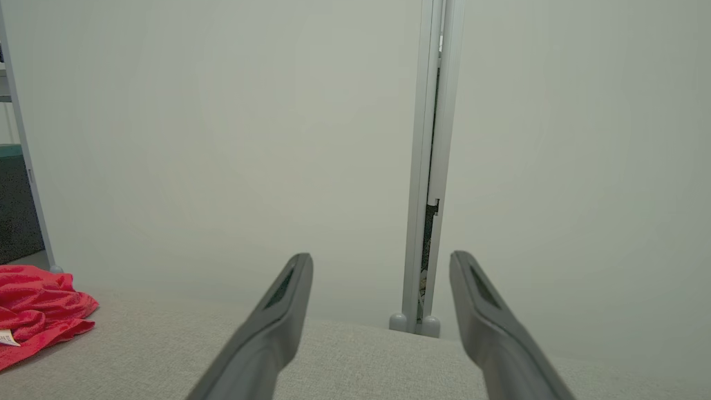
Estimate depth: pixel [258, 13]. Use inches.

About 27.0 in.

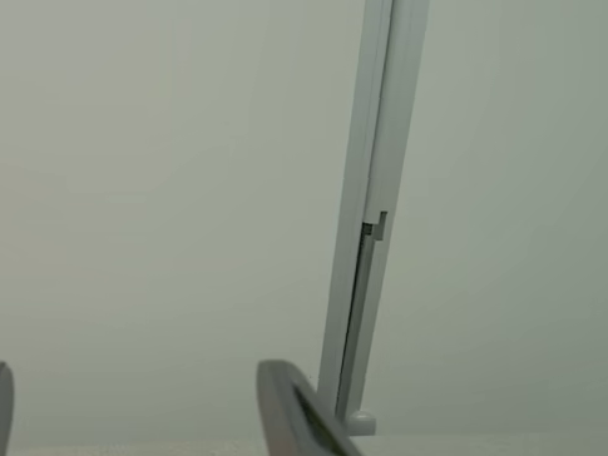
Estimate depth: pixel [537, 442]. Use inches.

About 20.9 in.

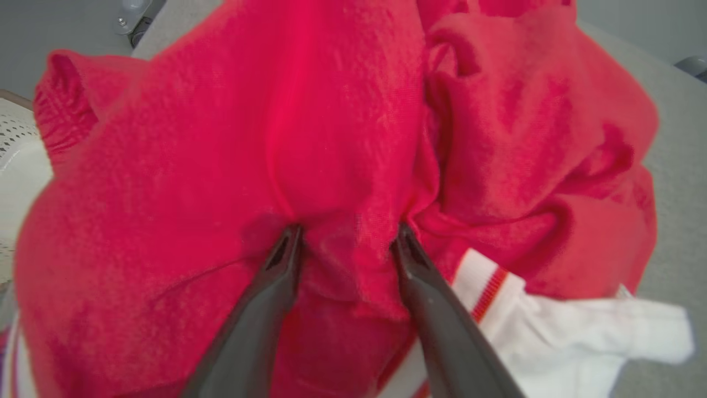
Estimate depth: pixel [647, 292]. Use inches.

About 5.7 in.

